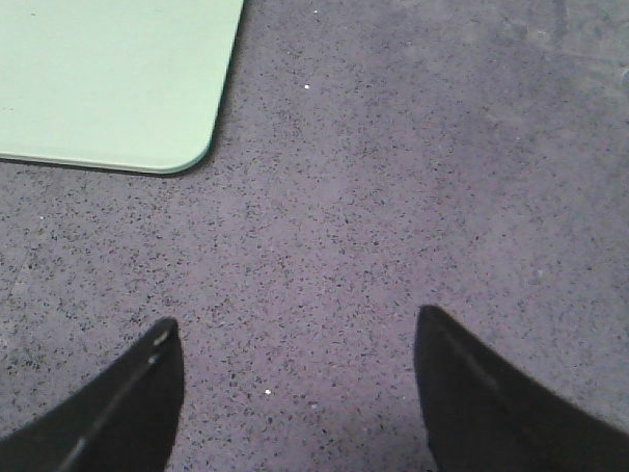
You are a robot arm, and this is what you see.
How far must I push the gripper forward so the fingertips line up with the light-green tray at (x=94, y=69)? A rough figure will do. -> Close to 360 mm.
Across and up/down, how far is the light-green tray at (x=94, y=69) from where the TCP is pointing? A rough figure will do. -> 177 mm left and 29 mm up, roughly.
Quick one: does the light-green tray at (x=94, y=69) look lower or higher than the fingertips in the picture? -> The light-green tray at (x=94, y=69) is higher in the picture.
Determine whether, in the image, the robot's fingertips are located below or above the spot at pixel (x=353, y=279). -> In the image, the robot's fingertips are below the spot at pixel (x=353, y=279).
